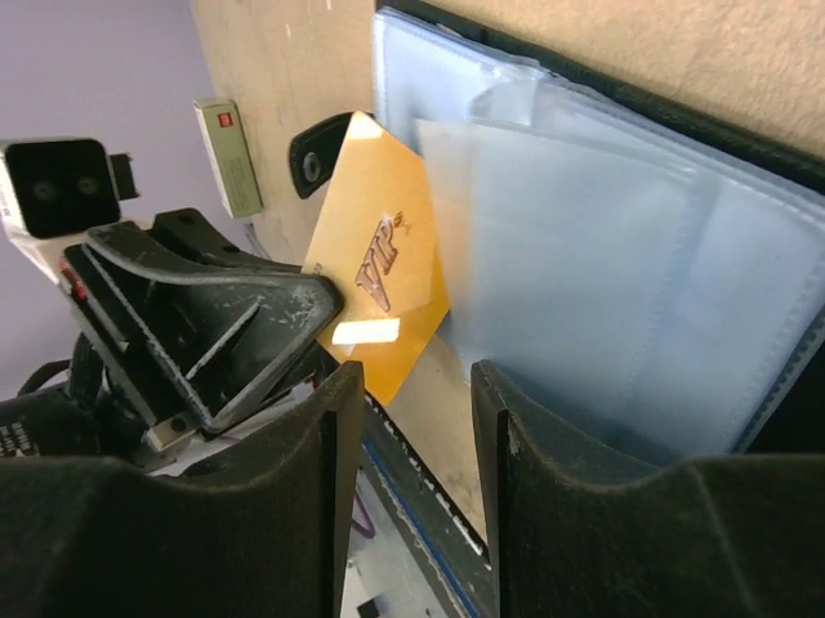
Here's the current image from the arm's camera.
**How far off is the gold credit card seen at [374, 238] from whoever took this picture?
Options: 15.7 cm | 10.1 cm**
15.7 cm

**How long is the gold credit card seen at [374, 238] from one end to the other?
Options: 8.9 cm | 4.7 cm**
8.9 cm

